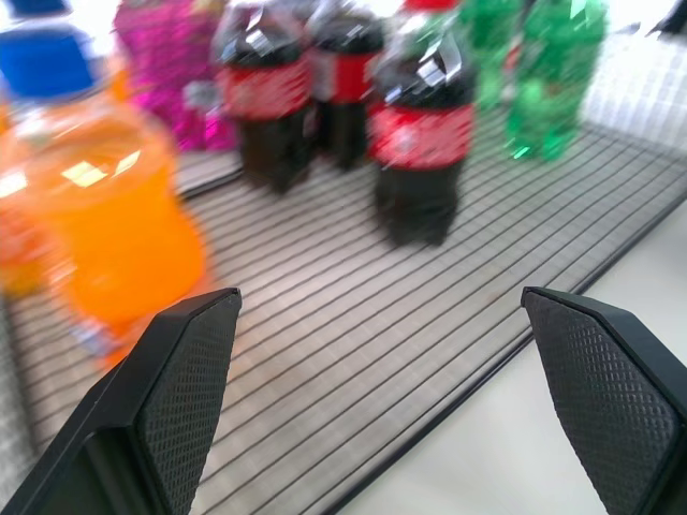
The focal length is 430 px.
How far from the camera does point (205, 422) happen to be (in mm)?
80

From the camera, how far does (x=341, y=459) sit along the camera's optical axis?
0.624 feet

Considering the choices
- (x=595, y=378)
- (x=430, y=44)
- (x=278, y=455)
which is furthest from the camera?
(x=430, y=44)

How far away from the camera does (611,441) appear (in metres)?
0.070

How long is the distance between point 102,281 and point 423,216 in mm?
191

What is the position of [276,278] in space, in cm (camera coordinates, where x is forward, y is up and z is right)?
(27.8, -1.2, -4.2)

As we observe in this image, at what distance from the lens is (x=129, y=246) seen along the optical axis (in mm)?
156

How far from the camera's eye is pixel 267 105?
28.6 cm

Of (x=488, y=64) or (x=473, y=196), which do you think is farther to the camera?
(x=488, y=64)

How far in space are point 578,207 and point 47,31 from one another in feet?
1.107

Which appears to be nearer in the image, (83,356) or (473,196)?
(83,356)

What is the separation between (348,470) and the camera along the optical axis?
186 mm

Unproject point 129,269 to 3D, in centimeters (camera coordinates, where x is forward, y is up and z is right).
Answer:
(15.9, -0.4, -8.0)

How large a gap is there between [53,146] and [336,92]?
216 mm

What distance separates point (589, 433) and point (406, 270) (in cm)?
20.4

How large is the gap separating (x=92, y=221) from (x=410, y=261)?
0.194 meters

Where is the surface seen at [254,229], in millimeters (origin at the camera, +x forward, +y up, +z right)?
(316, 23, -64)

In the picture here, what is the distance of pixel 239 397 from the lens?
21.5 centimetres

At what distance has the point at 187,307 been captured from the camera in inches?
3.38

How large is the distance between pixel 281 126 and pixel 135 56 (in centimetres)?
20.7

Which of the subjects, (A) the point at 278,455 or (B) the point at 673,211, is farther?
(B) the point at 673,211

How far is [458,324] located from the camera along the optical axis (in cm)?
24.4

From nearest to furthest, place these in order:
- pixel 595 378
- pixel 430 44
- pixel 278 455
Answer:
pixel 595 378 < pixel 278 455 < pixel 430 44
